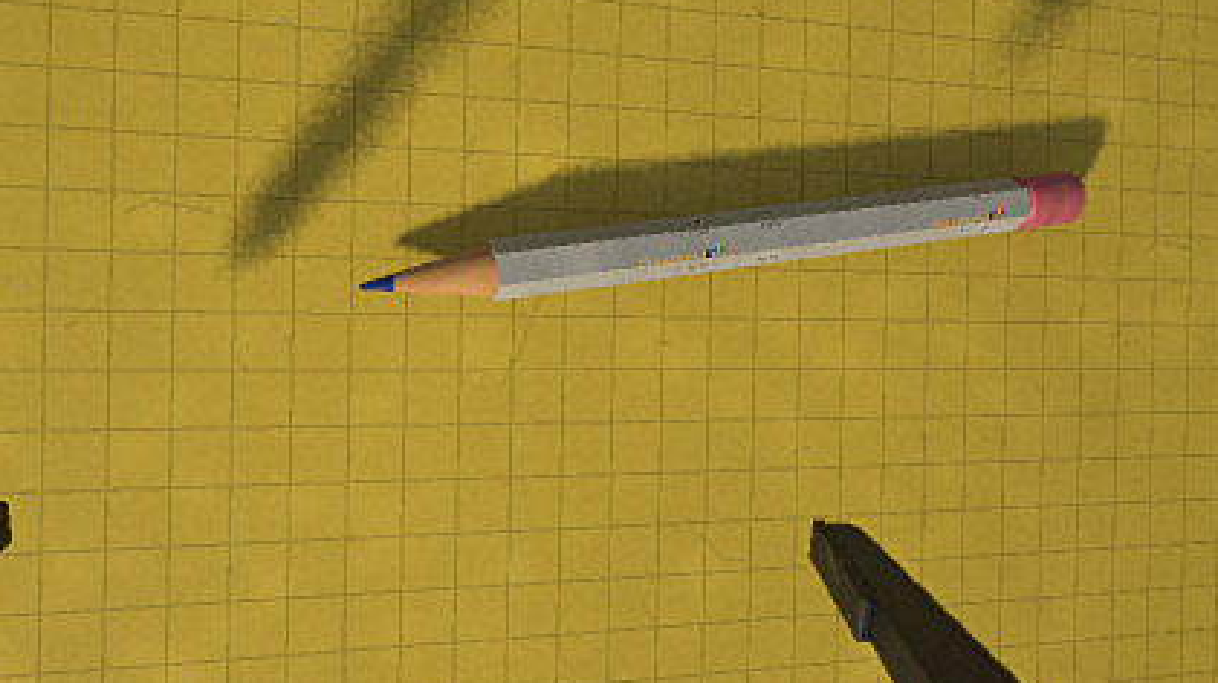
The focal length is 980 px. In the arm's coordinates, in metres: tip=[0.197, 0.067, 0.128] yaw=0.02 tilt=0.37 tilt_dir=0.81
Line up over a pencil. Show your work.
Pencil: at (742, 238)
Spot straight below the gripper: (372, 474)
Gap right in the image: about 0.054 m
Gap up in the image: about 0.036 m
Image right, in the arm's axes = (cos(yaw), sin(yaw)) = (cos(0.02), sin(0.02)) = (1.000, 0.020)
Image up, in the arm's axes = (-sin(yaw), cos(yaw)) = (-0.020, 1.000)
Move = gap right * image right + gap up * image up = 0.054 * (1.000, 0.020) + 0.036 * (-0.020, 1.000) = (0.053, 0.037) m
Goal = tip + move = (0.197, 0.067) + (0.053, 0.037) = (0.250, 0.104) m
Length of the move = sqrt(0.053^2 + 0.037^2) = 0.065 m
Lined up to begin with (within 0.02 m)? 0.065 >= 0.02, so no
